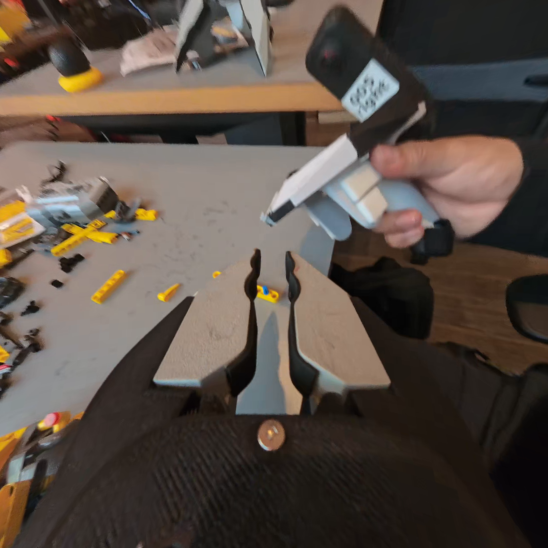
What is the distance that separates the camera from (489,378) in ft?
0.79

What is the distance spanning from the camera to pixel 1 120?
2490 mm

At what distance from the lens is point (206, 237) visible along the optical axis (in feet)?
0.89

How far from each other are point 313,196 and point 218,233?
5.54 inches

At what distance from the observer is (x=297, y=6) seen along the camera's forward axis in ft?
1.71

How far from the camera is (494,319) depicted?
818 millimetres

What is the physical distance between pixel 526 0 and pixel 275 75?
2.013 ft

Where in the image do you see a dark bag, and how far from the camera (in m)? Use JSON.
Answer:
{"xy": [382, 296], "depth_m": 0.450}

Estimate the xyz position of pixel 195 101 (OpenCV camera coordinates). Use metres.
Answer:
(-0.117, -0.258, 0.344)

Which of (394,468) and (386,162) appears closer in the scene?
(394,468)

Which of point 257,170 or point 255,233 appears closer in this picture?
point 255,233

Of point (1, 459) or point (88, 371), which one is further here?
point (88, 371)

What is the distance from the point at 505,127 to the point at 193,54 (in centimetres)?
82.7

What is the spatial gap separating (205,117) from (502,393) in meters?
0.54

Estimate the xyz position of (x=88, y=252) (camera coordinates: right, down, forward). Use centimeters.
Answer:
(-23.0, -2.7, 28.5)

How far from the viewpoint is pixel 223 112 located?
1.138ft

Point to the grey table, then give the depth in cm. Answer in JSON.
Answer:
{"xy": [207, 183], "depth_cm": 33.4}

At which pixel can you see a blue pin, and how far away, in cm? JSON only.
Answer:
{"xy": [267, 291], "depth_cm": 20.5}

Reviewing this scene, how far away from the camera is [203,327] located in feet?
0.26

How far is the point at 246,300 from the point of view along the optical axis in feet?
0.31
